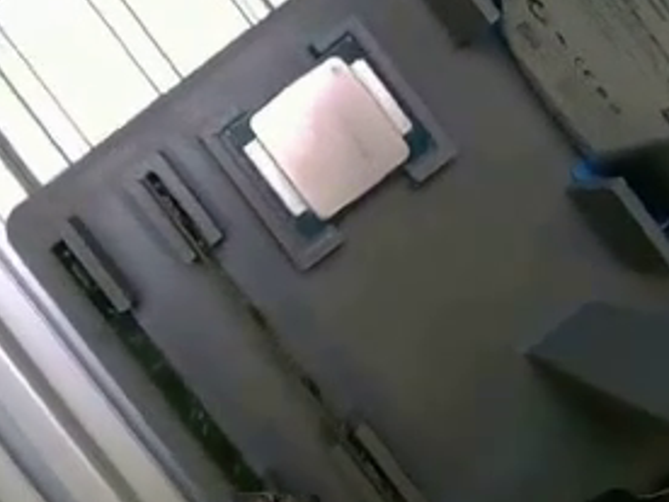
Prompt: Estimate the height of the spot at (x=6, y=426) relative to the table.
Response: Measured up from the table, the spot at (x=6, y=426) is at 0cm.

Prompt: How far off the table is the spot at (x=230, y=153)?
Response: Relative to the table, the height of the spot at (x=230, y=153) is 2cm.

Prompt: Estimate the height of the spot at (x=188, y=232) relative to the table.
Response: Relative to the table, the height of the spot at (x=188, y=232) is 3cm.

